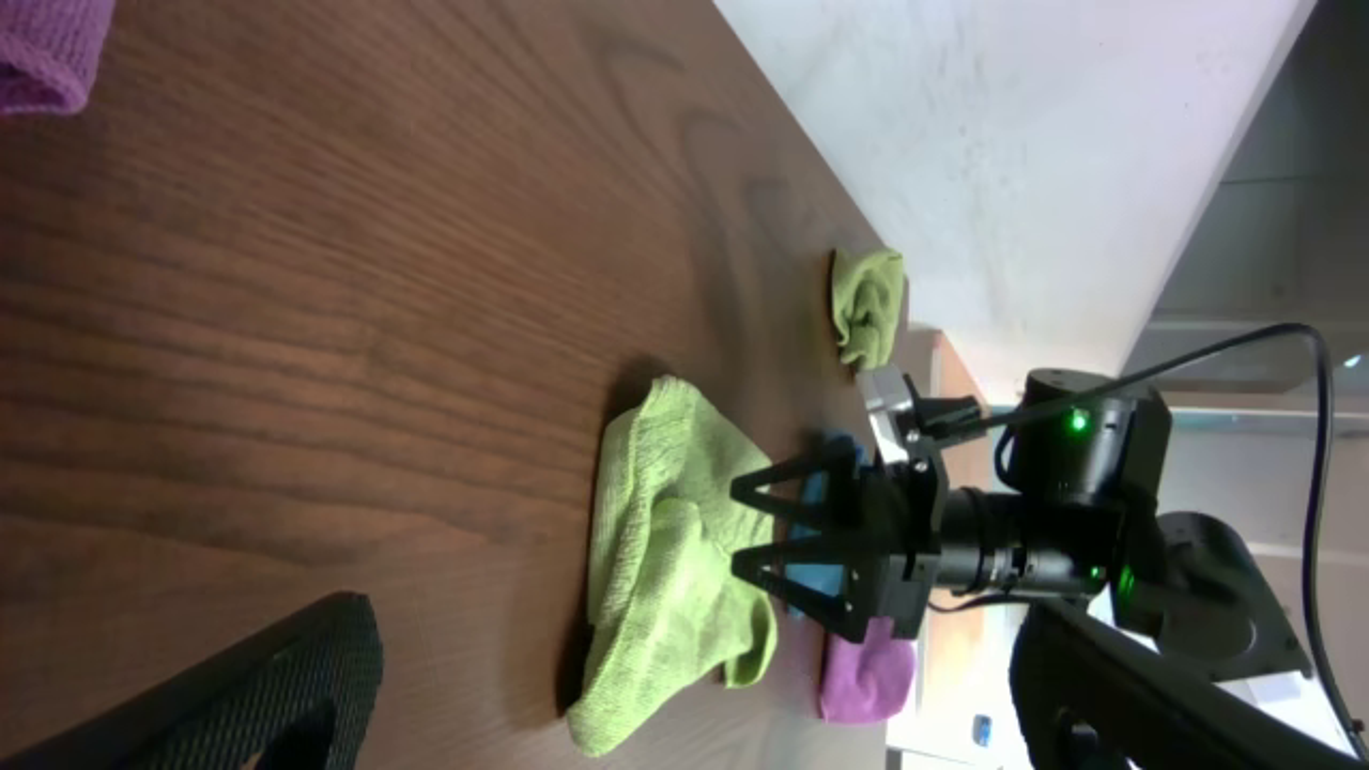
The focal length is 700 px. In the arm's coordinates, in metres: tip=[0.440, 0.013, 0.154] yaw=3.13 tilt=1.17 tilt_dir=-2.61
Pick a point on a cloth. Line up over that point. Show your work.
Cloth: at (666, 533)
Going straight down, the gripper lands at: (84, 528)
Gap right in the image ≈ 0.236 m
Gap up in the image ≈ -0.034 m
Image right, in the arm's axes = (cos(yaw), sin(yaw)) = (cos(3.13), sin(3.13)) = (-1.000, 0.012)
Image up, in the arm's axes = (-sin(yaw), cos(yaw)) = (-0.012, -1.000)
Move = gap right * image right + gap up * image up = 0.236 * (-1.000, 0.012) + (-0.034) * (-0.012, -1.000) = (-0.236, 0.037) m
Goal = tip + move = (0.440, 0.013) + (-0.236, 0.037) = (0.204, 0.050) m
Distance to move = sqrt((-0.236)^2 + 0.037^2) = 0.239 m
Lined up before the move (within 0.02 m)? 0.239 >= 0.02, so no
